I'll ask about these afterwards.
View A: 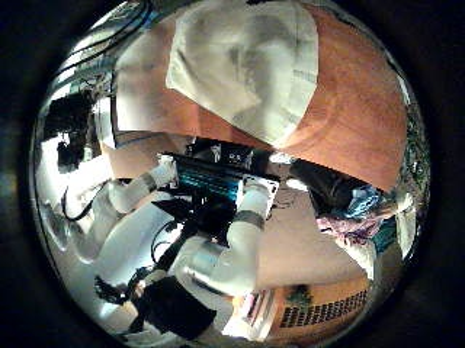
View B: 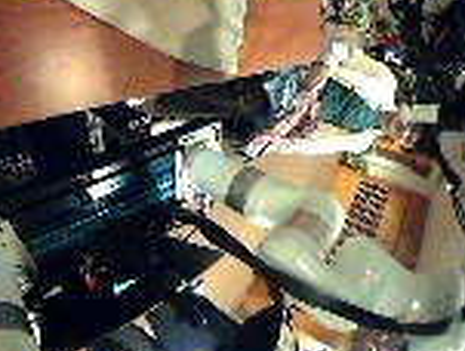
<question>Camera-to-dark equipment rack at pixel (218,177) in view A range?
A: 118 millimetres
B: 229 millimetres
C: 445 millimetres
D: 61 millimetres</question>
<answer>C</answer>
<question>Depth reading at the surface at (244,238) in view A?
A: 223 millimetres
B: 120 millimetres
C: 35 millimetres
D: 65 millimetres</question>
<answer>A</answer>
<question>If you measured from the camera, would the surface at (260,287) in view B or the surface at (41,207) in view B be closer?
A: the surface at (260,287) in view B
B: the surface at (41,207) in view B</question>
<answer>B</answer>
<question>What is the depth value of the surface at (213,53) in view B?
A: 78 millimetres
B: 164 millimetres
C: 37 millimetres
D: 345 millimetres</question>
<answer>D</answer>
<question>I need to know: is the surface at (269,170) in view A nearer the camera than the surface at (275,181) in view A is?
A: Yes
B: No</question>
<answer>B</answer>
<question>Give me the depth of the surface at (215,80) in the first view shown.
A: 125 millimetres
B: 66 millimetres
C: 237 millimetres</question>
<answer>C</answer>
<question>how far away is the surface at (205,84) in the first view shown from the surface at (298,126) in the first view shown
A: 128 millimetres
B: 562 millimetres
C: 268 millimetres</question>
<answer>C</answer>
